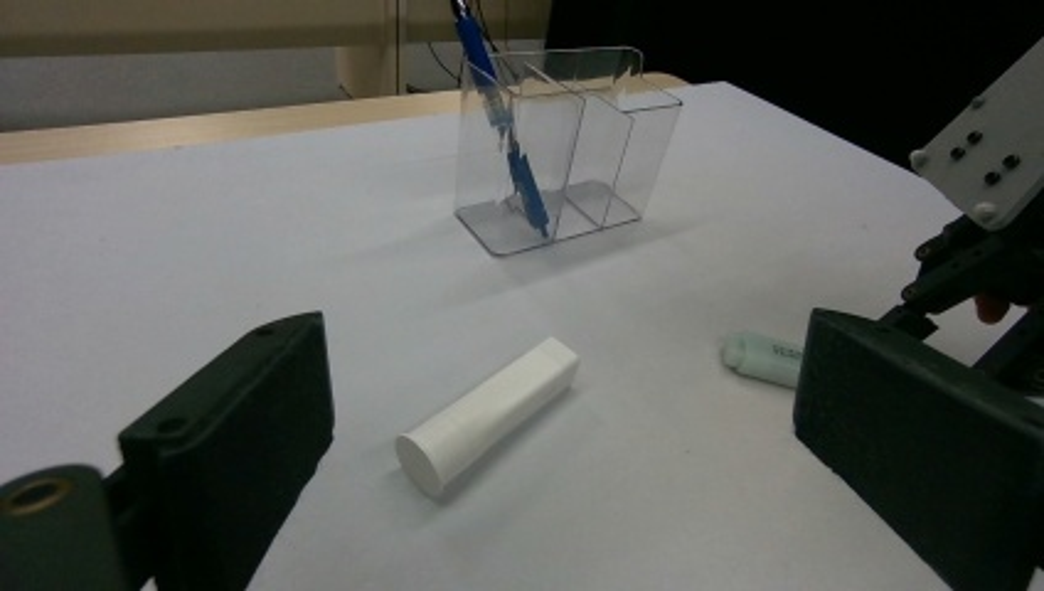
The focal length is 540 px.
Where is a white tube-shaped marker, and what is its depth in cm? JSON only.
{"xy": [446, 442], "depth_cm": 20.1}
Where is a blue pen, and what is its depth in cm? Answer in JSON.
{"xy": [469, 33], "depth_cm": 28.5}
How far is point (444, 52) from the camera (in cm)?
221.7
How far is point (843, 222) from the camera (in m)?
0.430
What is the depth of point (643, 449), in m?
0.239
